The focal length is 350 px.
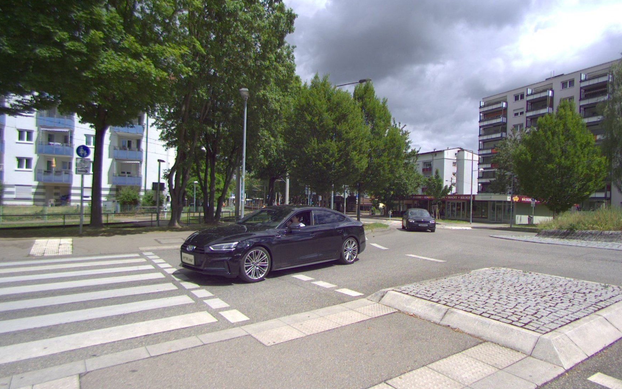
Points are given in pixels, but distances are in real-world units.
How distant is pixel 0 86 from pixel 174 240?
22.2 ft

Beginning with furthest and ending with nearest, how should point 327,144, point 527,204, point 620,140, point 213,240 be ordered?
point 527,204 → point 620,140 → point 327,144 → point 213,240

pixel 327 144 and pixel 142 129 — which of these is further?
pixel 142 129

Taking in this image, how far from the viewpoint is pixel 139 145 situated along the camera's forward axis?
38910 mm

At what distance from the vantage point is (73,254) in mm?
8728

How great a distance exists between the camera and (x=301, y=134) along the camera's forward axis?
18.2m

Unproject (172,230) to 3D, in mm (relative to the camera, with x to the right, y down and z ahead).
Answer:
(-5405, 1346, 13506)

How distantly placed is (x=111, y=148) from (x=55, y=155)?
5482 mm

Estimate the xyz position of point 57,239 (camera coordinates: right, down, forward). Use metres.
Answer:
(-7.52, 1.27, 10.31)

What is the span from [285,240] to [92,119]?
10887mm

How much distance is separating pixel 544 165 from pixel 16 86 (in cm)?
3455

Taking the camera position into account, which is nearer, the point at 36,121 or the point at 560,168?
the point at 560,168

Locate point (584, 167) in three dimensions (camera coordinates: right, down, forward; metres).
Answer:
(22.10, -2.08, 28.14)

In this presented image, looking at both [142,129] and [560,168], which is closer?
[560,168]

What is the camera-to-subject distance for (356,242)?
8768 millimetres

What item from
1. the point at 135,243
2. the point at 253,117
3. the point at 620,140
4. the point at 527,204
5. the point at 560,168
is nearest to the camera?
the point at 135,243

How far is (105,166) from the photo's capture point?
124ft

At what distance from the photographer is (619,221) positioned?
12.6m

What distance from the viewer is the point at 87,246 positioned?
381 inches

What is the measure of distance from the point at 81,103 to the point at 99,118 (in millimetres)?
1292

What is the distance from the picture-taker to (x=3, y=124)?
3474cm

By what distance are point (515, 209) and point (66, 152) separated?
168 ft

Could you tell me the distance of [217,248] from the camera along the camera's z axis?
6.71m
